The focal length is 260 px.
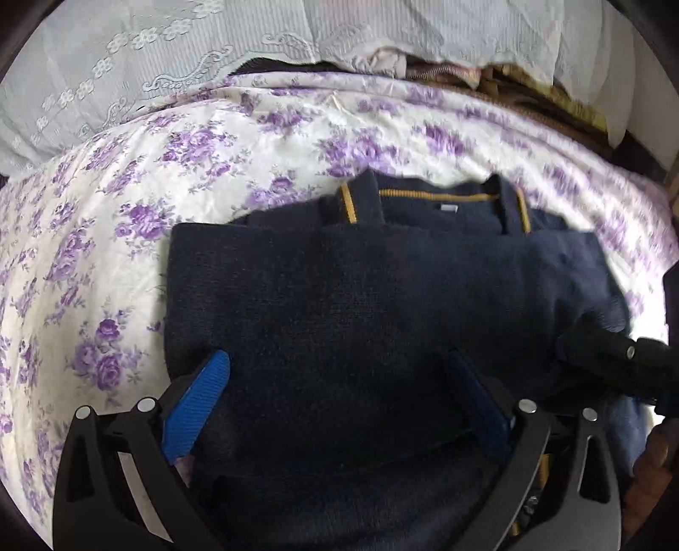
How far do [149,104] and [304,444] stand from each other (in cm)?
53.5

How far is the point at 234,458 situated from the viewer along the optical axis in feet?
0.29

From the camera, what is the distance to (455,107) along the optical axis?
0.23 metres

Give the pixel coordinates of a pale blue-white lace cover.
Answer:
(212, 51)

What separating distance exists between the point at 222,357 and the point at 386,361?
72mm

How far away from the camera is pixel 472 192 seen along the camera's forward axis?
0.19 m

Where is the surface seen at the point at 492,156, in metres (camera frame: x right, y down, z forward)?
(0.159, -0.125, 0.210)

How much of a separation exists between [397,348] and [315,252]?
0.06 m

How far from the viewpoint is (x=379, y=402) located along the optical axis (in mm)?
100

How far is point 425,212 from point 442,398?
4.90 inches

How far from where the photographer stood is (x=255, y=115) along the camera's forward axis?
0.23m

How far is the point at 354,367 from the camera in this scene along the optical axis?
0.11m

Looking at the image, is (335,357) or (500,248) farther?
(500,248)

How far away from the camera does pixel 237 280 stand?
0.13 meters

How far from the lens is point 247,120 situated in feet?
0.73

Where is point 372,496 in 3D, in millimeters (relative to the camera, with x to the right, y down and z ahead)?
(16, 94, 83)

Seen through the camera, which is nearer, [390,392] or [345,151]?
[390,392]

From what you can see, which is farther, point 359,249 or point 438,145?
point 438,145
